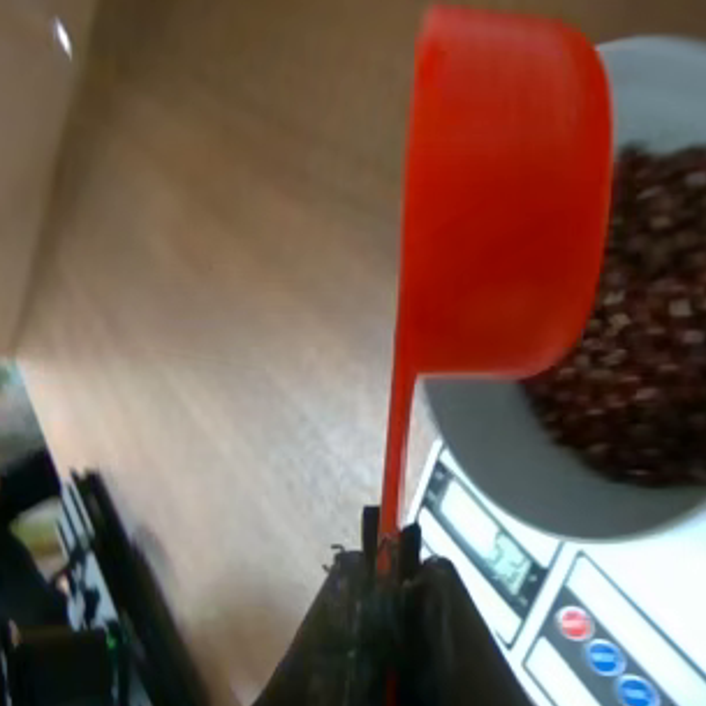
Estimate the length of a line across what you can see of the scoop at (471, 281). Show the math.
Physical span: about 2.9 cm
Edges: (402, 276), (593, 290)
Span in the image = sqrt((593 - 402)^2 + (290 - 276)^2) = 192 px
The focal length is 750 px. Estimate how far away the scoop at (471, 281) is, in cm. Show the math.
Distance = focal length * physical span / span in the image = 750 * 2.9 / 192 = 11.3 cm
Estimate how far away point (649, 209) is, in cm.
21.0
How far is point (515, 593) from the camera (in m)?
0.271
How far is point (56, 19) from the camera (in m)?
0.809
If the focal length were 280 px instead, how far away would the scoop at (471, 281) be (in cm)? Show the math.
Distance = focal length * physical span / span in the image = 280 * 2.9 / 192 = 4.2 cm
